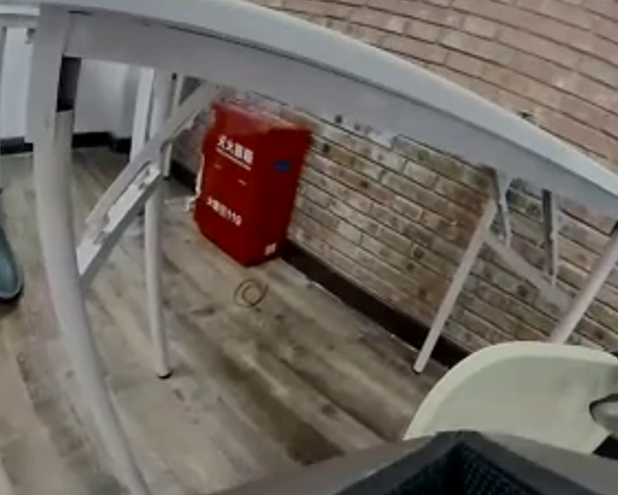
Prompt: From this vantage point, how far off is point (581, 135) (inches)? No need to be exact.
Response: ~24 in

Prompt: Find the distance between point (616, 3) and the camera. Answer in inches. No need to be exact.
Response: ~19 in

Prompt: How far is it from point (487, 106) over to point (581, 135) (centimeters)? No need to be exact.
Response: ~76 cm

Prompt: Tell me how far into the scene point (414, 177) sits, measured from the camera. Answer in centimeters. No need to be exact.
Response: ~98 cm

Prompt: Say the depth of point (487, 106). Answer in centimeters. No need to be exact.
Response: ~16 cm

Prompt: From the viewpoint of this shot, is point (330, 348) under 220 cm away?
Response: Yes

